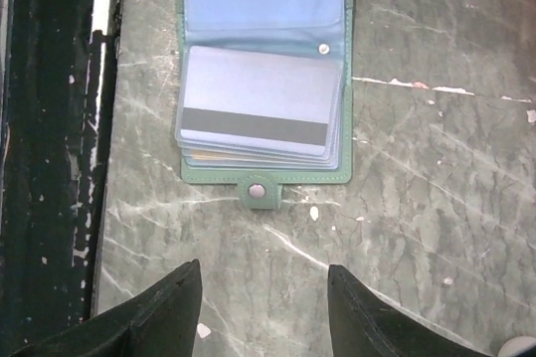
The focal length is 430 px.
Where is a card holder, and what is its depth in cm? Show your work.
Pixel: (286, 20)
Edge pixels: (180, 94), (351, 96)
Size in pixels = sqrt((351 - 180)^2 + (96 - 94)^2) = 171 px
Actual size ≈ 10.1 cm
Distance from the camera = focal length * actual size / size in pixels = 430 * 10.1 / 171 = 25.4 cm
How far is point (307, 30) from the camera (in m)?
0.250
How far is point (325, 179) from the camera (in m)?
0.264
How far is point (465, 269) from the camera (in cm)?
27.0
